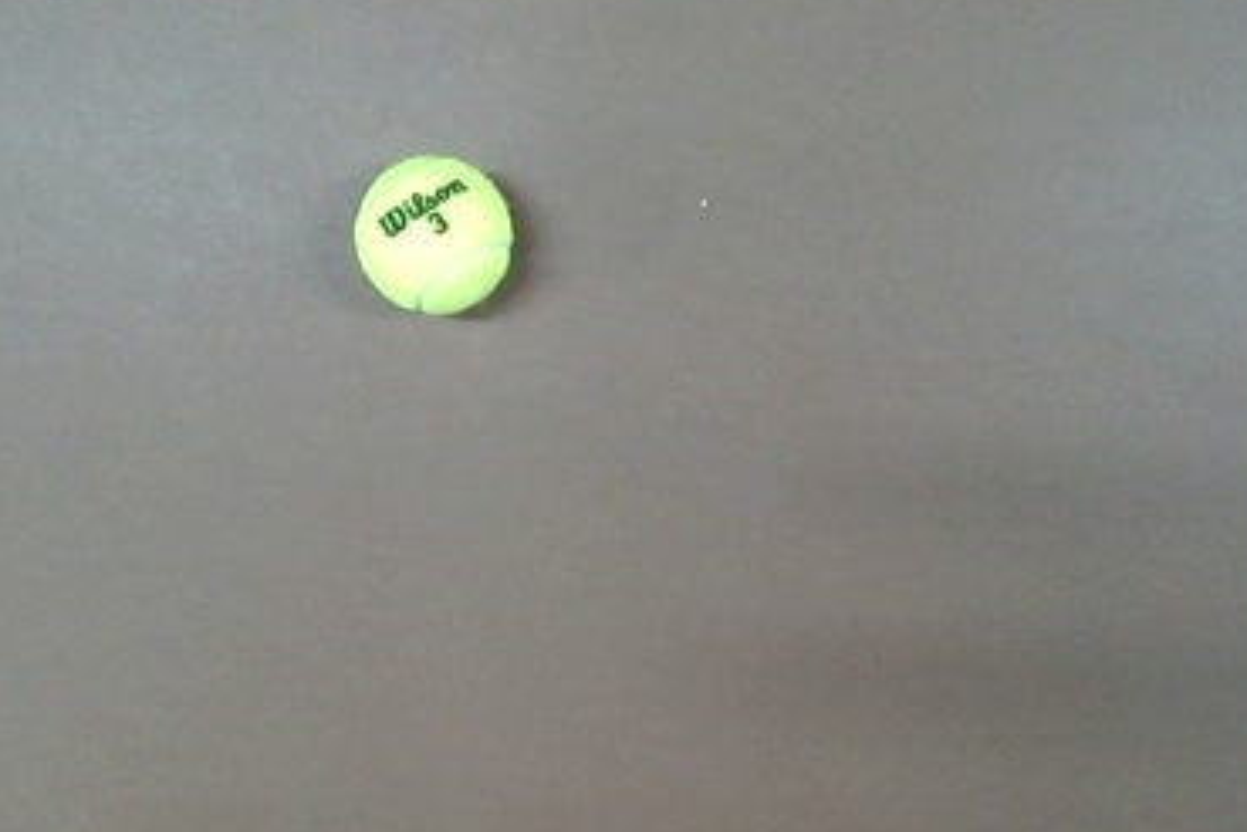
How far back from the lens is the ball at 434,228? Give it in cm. 56.1 centimetres
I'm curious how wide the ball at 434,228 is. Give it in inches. 2.6 inches
